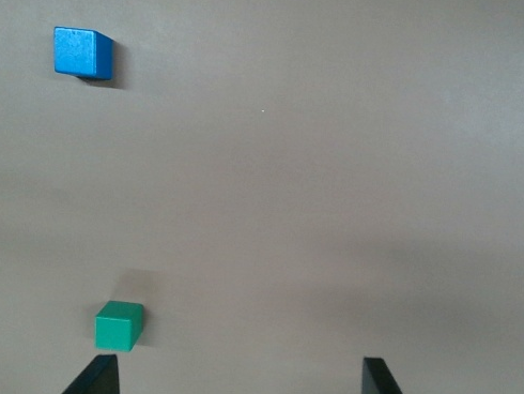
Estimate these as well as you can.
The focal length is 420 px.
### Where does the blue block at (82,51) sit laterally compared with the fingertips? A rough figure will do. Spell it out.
Left: twenty centimetres.

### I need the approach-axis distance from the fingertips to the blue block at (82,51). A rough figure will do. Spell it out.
Thirty-three centimetres.

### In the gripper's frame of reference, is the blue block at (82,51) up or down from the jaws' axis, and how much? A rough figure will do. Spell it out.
Up: twenty-one centimetres.

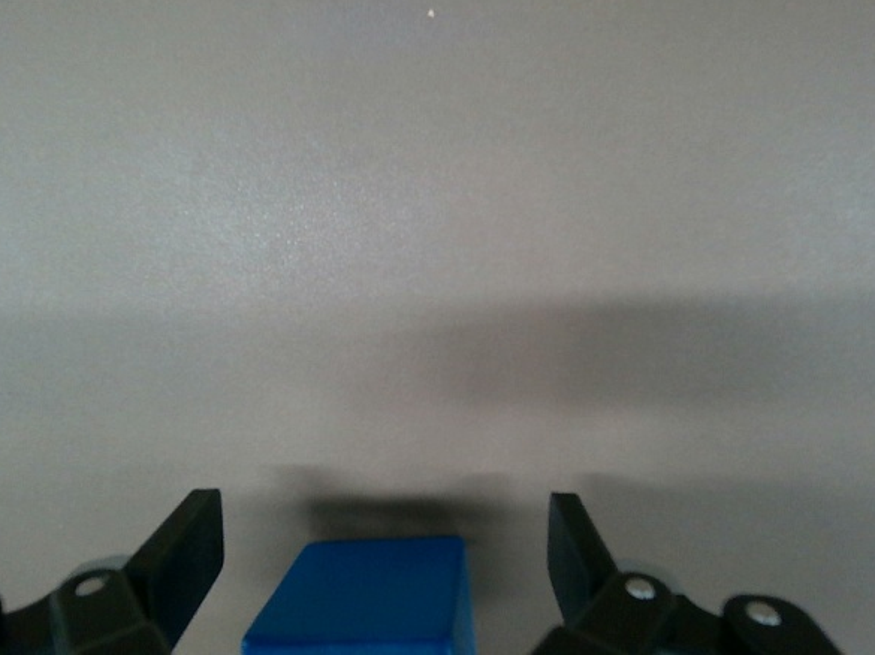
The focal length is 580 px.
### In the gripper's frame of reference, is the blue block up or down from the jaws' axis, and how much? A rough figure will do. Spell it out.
Down: one centimetre.

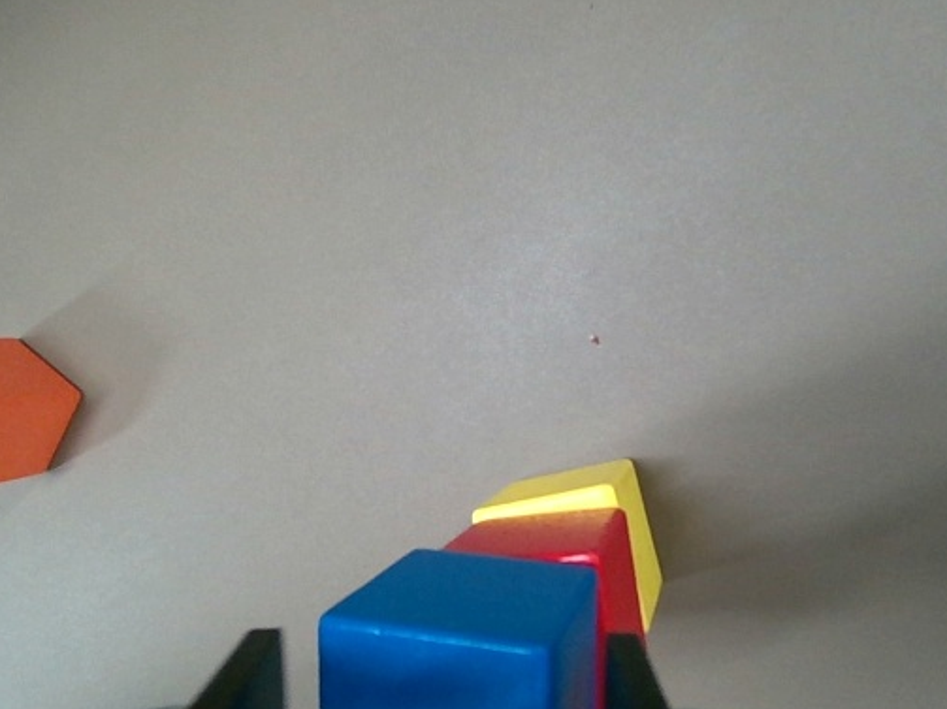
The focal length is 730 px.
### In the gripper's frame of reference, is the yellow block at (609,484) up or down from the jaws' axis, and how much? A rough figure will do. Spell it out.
Up: three centimetres.

